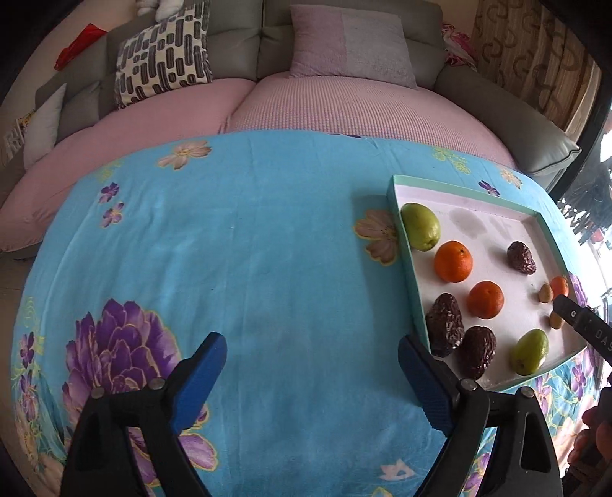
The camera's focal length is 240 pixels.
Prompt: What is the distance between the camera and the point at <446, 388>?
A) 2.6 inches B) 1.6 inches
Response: A)

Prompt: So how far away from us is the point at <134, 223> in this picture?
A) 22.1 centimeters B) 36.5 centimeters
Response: A)

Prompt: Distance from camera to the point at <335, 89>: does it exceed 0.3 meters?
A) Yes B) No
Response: A)

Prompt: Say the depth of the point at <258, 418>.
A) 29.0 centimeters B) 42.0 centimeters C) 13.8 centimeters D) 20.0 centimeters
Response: C)

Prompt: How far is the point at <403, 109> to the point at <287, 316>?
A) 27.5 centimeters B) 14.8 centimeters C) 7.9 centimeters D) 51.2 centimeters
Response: D)

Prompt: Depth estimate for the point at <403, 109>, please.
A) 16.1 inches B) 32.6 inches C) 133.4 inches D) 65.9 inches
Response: A)

